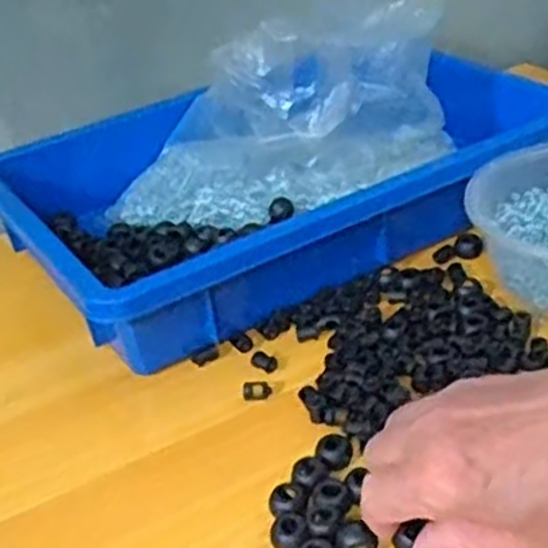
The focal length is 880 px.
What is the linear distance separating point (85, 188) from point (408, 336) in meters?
0.289

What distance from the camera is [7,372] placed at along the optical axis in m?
0.514

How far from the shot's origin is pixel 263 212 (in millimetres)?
609

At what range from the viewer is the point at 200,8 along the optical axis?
2.171 feet

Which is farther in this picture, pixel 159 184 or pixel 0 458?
pixel 159 184

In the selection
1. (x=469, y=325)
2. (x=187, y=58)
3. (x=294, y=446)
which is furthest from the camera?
(x=187, y=58)

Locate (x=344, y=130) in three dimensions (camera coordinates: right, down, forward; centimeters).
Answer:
(4.7, -9.4, 58.4)

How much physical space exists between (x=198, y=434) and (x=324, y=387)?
7.0 centimetres

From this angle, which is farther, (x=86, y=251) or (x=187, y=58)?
(x=187, y=58)

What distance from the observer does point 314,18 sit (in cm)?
68.9

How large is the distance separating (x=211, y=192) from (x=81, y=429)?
21.0 centimetres

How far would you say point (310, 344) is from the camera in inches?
19.60

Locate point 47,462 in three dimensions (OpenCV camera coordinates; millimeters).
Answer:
(-115, 97, 449)

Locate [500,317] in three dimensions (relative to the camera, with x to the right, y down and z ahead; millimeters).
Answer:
(127, 24, 484)

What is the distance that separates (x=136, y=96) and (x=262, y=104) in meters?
0.149

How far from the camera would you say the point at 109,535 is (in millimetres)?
403

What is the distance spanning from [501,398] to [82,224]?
16.01 inches

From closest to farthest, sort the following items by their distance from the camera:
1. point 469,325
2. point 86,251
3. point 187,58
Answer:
point 469,325, point 86,251, point 187,58

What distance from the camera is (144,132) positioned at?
0.651 meters

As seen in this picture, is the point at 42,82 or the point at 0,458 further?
the point at 42,82

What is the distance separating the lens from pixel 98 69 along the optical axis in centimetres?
65.7

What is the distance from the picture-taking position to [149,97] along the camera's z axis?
2.227 ft

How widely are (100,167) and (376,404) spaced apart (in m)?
0.313
